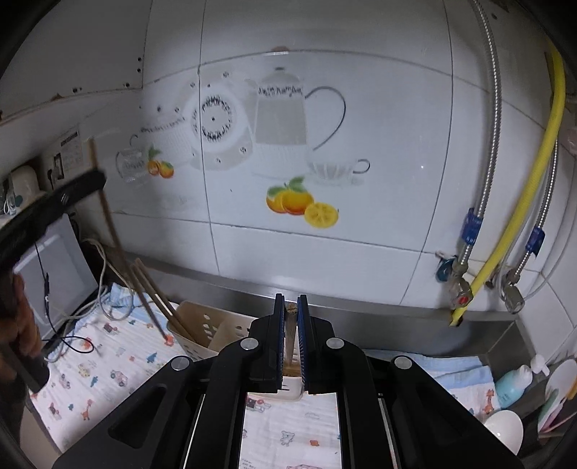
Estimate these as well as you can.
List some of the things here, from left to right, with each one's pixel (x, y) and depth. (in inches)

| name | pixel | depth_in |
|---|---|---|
| beige plastic basket | [211, 329] | 12.6 |
| metal valve | [461, 293] | 8.6 |

